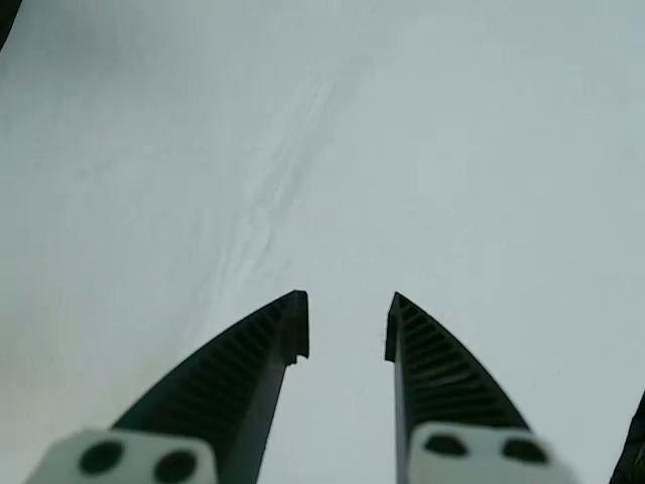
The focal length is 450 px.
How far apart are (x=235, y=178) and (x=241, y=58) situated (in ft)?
0.218

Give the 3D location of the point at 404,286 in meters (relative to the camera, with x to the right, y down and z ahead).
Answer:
(0.049, 0.030, 0.307)

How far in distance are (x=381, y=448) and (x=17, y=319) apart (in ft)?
0.763

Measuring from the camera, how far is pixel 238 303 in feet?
0.875

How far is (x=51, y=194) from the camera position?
0.228m

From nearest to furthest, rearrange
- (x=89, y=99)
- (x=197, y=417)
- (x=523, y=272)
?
1. (x=197, y=417)
2. (x=89, y=99)
3. (x=523, y=272)

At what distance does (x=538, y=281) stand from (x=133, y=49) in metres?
0.312

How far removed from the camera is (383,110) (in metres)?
0.289

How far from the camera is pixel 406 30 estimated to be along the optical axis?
0.289 metres

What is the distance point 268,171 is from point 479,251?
0.532ft

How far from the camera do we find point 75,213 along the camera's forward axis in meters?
0.232

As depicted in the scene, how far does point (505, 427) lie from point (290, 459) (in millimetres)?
237

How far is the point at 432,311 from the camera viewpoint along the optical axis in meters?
0.317

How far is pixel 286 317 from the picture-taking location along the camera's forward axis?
120 millimetres

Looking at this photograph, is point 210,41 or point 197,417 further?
point 210,41

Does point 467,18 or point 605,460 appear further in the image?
point 605,460

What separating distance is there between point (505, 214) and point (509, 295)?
61mm

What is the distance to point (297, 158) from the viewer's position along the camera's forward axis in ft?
0.890

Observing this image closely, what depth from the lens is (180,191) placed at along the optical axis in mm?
249

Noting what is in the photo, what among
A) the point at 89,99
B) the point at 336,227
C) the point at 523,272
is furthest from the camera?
the point at 523,272

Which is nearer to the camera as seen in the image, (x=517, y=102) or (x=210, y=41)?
(x=210, y=41)

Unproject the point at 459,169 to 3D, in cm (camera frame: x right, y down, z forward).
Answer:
(8.7, -5.0, 31.3)

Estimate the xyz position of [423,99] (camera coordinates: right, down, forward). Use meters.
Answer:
(0.060, -0.094, 0.298)
